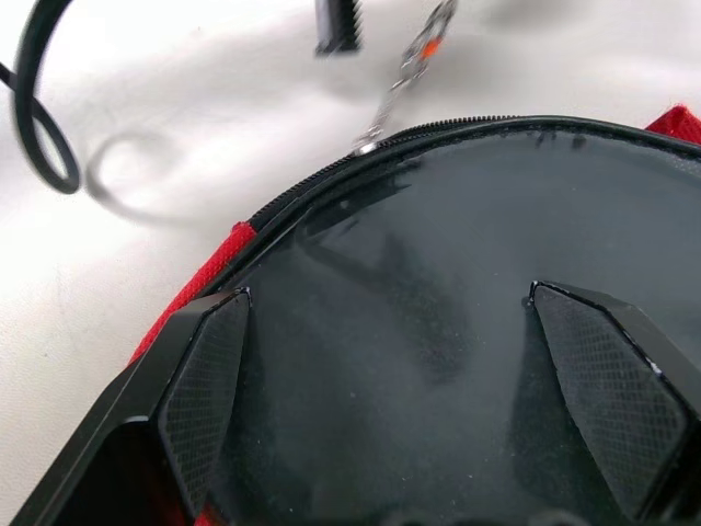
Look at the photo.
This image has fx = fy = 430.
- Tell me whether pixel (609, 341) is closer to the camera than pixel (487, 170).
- Yes
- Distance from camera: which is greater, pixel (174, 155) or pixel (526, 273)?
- Pixel (174, 155)
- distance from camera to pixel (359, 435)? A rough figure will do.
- 90 mm
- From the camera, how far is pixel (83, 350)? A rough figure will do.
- 113 mm
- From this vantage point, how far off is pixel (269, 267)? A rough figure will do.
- 102 mm
